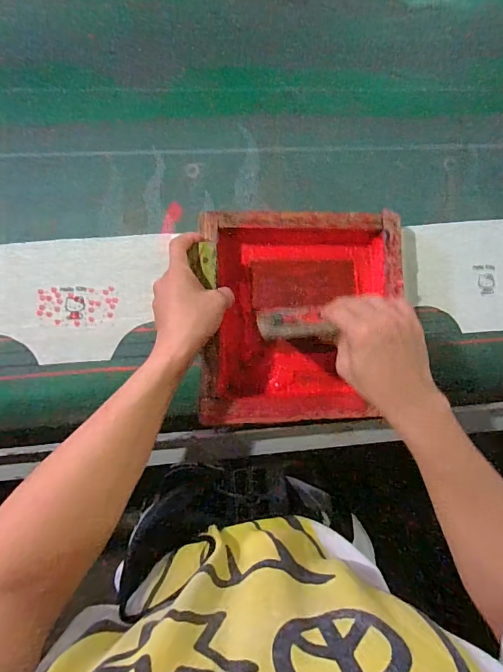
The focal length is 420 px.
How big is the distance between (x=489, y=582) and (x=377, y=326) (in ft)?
0.831

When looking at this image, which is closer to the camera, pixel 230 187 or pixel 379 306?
pixel 379 306

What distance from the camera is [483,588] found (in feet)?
1.237

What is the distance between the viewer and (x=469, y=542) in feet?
1.254

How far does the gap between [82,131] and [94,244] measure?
0.156 m

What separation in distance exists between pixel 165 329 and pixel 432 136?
45.1 centimetres

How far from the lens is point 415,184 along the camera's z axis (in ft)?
1.854

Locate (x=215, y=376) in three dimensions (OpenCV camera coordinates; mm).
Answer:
(-41, 46, 515)

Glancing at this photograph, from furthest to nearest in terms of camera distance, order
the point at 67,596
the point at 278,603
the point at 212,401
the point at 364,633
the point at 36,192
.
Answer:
the point at 36,192 → the point at 212,401 → the point at 67,596 → the point at 278,603 → the point at 364,633

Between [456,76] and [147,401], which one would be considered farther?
[456,76]

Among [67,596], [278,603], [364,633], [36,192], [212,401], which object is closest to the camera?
[364,633]

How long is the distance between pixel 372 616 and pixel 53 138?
63.5cm

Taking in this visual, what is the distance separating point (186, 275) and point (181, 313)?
4.6 centimetres

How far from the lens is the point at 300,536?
463mm

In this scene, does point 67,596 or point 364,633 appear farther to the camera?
point 67,596

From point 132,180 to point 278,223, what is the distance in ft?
0.661

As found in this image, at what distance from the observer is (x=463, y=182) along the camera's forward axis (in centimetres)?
56.2

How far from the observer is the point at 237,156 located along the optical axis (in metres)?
0.563

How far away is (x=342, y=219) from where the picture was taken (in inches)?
20.29

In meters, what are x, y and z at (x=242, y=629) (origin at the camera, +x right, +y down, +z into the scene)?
(-0.005, 0.202, 0.305)

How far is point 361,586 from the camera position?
0.369 metres

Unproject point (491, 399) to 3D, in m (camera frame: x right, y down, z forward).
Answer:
(0.334, 0.086, 0.560)

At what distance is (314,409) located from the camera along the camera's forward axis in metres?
0.517
